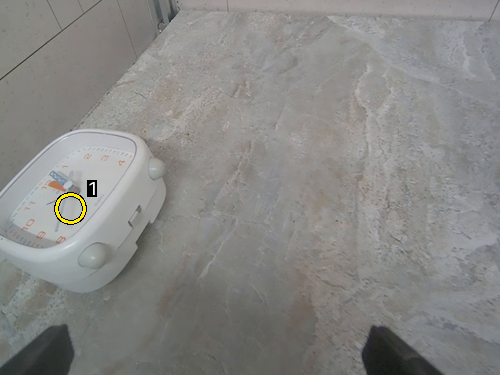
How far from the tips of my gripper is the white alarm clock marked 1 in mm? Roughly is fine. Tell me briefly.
The distance from the fingertips to the white alarm clock marked 1 is 127 mm.
